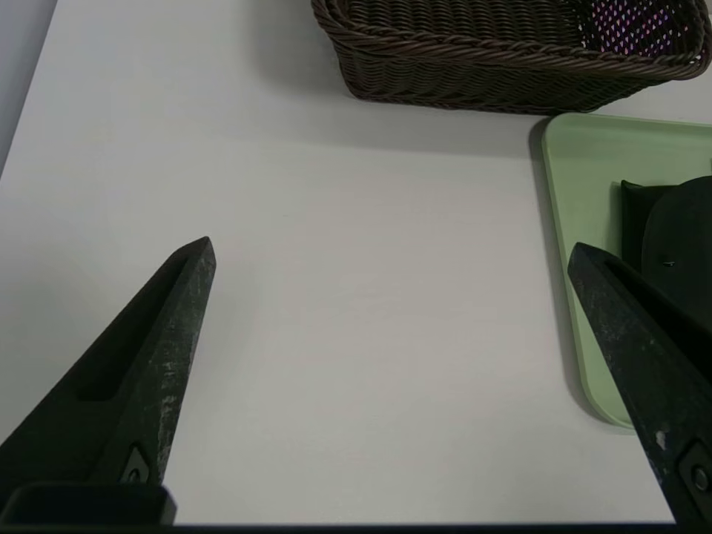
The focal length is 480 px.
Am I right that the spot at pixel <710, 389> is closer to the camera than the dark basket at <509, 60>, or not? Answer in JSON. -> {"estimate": true}
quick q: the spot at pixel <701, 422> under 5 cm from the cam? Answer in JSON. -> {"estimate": false}
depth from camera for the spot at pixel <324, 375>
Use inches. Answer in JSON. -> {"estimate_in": 13}
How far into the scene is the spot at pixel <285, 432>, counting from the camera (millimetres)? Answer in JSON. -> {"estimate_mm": 305}
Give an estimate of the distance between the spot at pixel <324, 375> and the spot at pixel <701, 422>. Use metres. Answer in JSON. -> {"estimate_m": 0.26}
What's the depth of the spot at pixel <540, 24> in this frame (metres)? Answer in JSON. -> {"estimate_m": 0.47}
